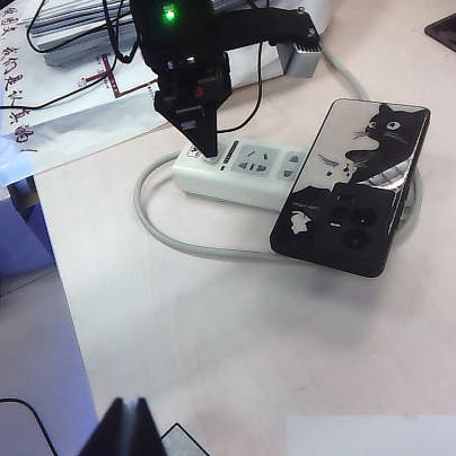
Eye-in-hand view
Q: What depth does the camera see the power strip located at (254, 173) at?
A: 44.2 cm
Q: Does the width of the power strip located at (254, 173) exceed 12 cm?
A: No
